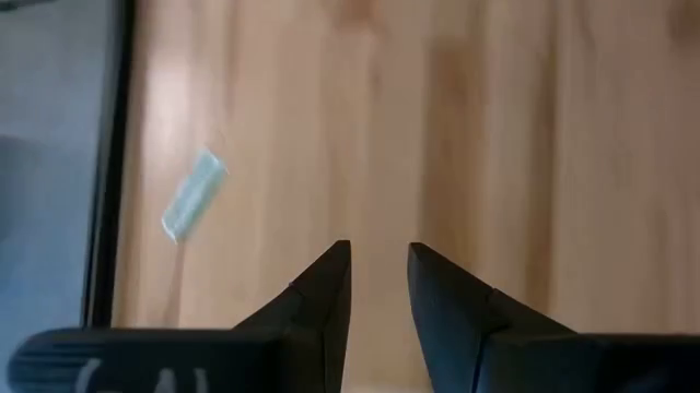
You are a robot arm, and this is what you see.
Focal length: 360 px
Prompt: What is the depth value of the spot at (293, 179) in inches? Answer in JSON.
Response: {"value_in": 11.6}

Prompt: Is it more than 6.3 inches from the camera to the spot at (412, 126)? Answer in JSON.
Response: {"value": true}

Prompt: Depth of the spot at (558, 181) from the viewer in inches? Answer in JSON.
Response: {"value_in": 8.7}

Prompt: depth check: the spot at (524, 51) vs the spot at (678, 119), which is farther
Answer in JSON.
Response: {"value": "spot at (524, 51)"}

